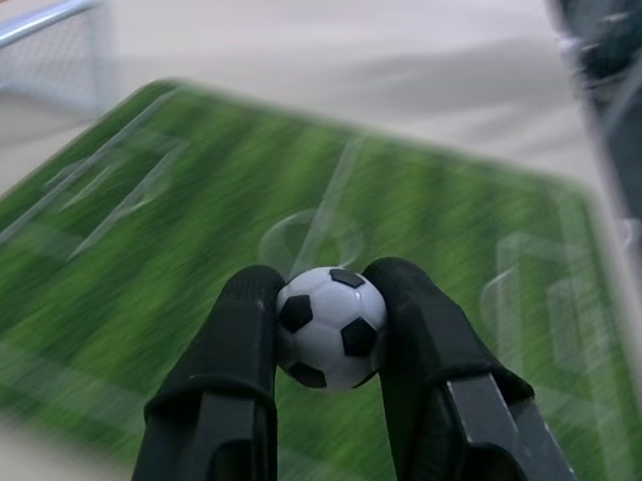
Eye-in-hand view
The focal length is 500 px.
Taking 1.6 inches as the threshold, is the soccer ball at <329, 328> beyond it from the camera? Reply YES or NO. YES
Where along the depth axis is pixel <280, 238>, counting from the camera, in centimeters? 20.2 centimeters, roughly.
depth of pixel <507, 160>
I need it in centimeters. The depth is 26.6 centimeters.
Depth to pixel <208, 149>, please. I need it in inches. Approximately 9.8 inches.
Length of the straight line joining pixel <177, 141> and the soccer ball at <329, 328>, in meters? Around 0.199 meters, point to point.
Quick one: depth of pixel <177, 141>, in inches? Close to 9.9 inches.
